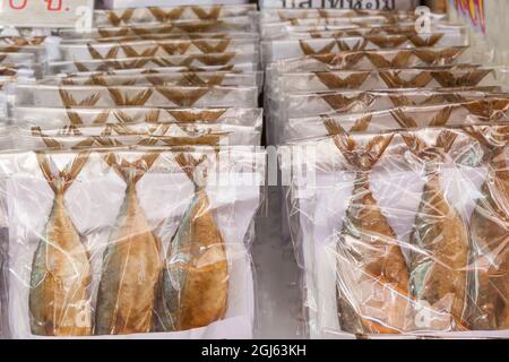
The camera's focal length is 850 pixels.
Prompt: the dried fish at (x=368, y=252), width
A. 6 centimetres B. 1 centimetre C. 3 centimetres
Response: A

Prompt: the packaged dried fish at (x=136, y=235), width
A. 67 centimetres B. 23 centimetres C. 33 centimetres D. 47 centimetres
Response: B

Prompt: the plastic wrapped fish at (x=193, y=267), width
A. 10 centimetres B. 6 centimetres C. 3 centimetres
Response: B

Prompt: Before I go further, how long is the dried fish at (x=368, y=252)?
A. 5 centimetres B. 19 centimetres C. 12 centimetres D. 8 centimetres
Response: B

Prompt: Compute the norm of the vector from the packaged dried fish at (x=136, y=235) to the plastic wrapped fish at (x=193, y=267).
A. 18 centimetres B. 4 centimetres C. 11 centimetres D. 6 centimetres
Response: D

